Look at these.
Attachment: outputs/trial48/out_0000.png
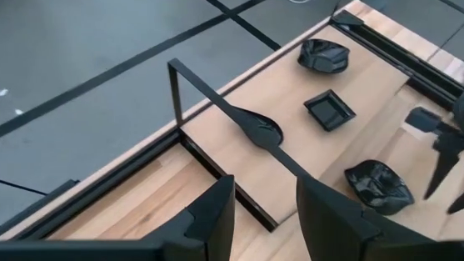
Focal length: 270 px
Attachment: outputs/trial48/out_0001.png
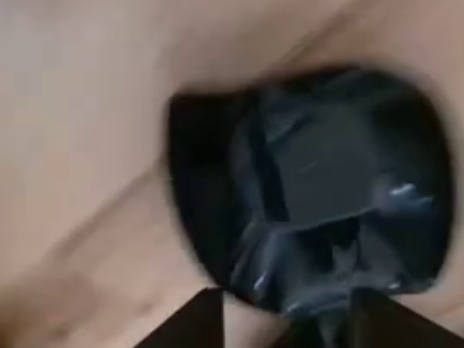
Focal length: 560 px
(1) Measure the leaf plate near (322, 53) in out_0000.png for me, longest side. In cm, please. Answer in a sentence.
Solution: Lengthwise, the leaf plate near (322, 53) in out_0000.png comes in at around 8.6 centimetres.
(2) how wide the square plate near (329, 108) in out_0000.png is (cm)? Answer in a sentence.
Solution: The square plate near (329, 108) in out_0000.png has a width of 6.0 centimetres.
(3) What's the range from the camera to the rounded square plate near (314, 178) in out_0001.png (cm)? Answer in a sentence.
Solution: The range from the camera to the rounded square plate near (314, 178) in out_0001.png is 16.3 centimetres.
